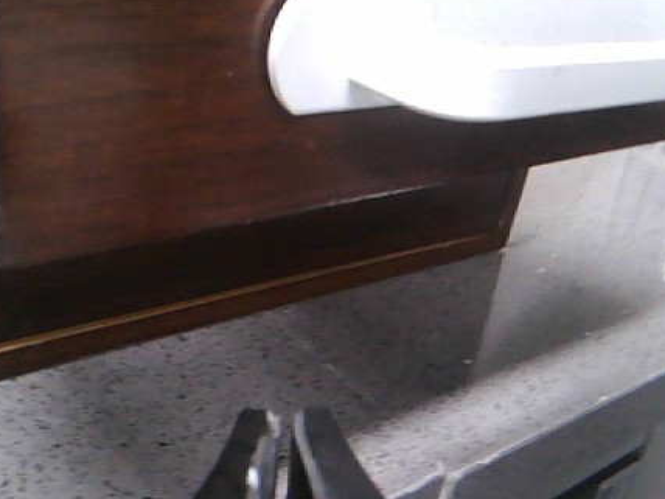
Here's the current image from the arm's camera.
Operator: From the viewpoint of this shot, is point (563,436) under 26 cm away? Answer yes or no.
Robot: No
